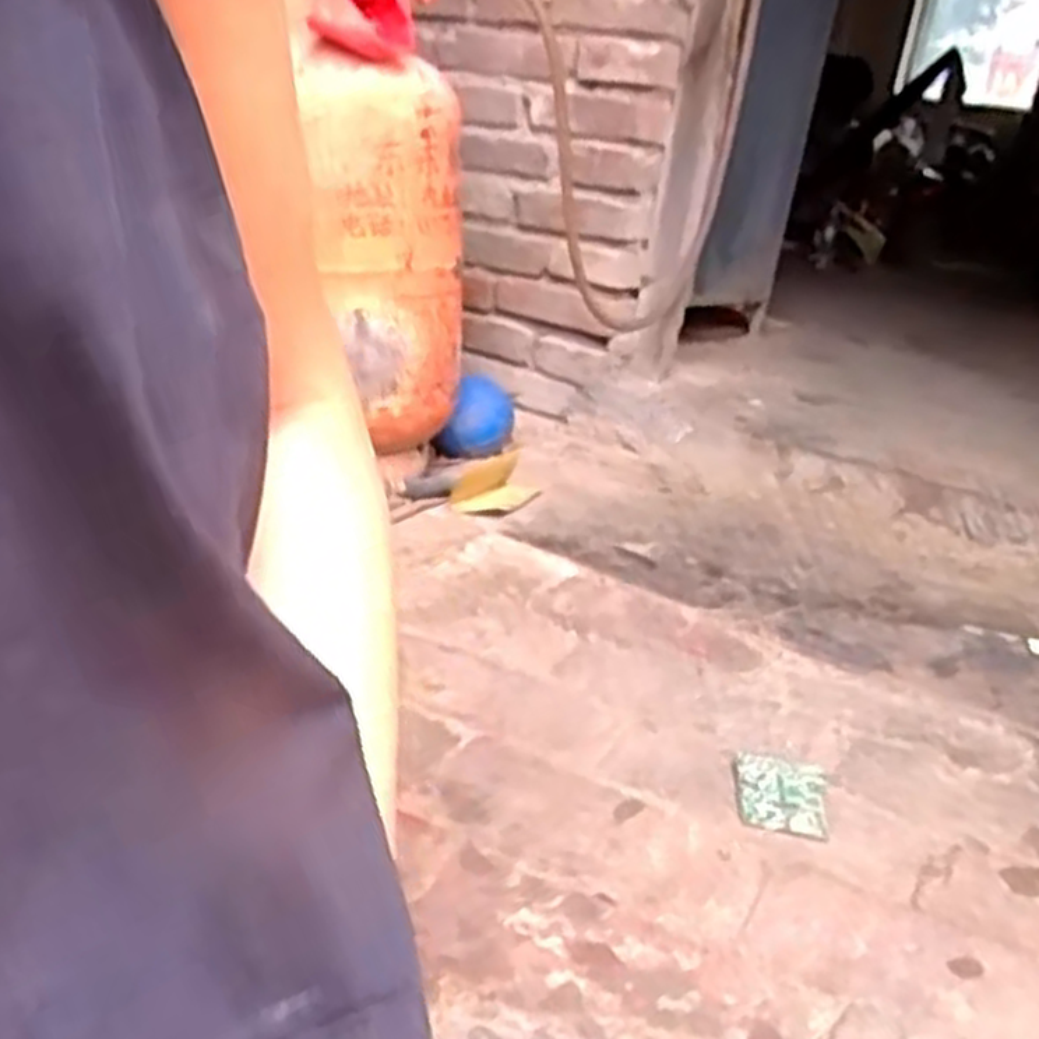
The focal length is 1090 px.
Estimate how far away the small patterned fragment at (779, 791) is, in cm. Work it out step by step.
Edge pixels: (735, 793), (826, 793)
Physical size ≈ 6.8 cm
Size in the image = 826 - 735 = 91 px
Depth = focal length * physical size / size in the image = 1090 * 6.8 / 91 = 81.5 cm
